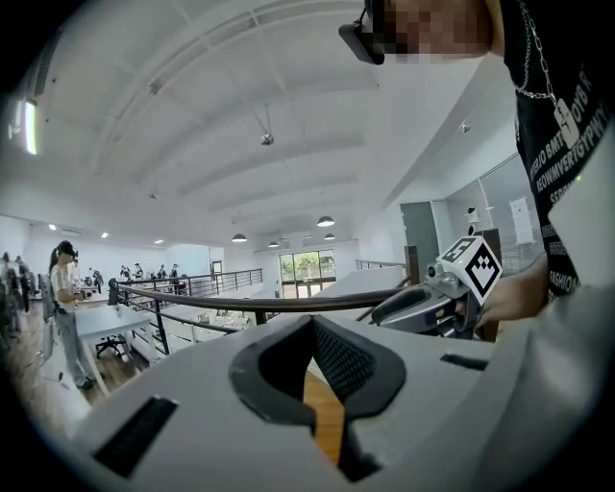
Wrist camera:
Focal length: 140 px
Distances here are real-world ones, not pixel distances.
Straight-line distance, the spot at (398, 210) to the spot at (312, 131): 8.9 feet.
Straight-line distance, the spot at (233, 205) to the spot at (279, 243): 9.9 feet.
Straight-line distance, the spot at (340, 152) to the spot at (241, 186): 10.1 feet.
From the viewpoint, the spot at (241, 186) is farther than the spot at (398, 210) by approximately 3.0 feet.
